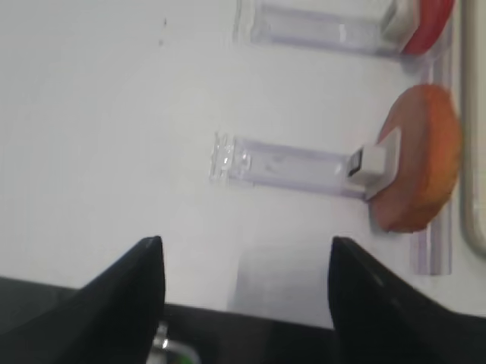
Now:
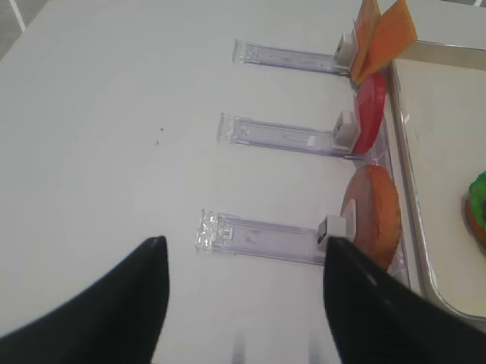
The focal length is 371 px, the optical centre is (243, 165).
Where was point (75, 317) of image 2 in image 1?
on the gripper
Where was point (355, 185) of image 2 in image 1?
[404, 110]
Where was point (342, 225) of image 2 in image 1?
[381, 159]
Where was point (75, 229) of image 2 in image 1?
[76, 156]
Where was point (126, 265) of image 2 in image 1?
on the gripper
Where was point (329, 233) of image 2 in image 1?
[363, 170]
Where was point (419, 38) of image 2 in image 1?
out of view
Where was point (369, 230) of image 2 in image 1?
[417, 177]
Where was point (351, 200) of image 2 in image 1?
[396, 128]
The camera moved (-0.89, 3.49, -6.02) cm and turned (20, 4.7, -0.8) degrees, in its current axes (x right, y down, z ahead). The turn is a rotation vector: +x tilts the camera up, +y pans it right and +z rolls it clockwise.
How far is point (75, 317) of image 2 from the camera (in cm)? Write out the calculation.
Match in image 1: it moves with the camera, so can't triangulate
Depth by eye ≈ 7.3 cm
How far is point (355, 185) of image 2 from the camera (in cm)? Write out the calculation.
Match in image 1: (404, 110)
Lens distortion: small
Corrected for the turn = (404, 110) rotated by (-20, -4.7, 0.8) degrees = (370, 243)
Parallax in y = 243 − 185 = 58 px
Pixels from centre = 243 − 165 = 78 px
Depth = (focal length × move down − pixels from centre × move ahead) ÷ parallax = (371 × 3.49 − 78 × (-6.02)) ÷ 58 = (1294.79 − (-469.56)) ÷ 58 = 1764.35 ÷ 58 = 30.4 cm
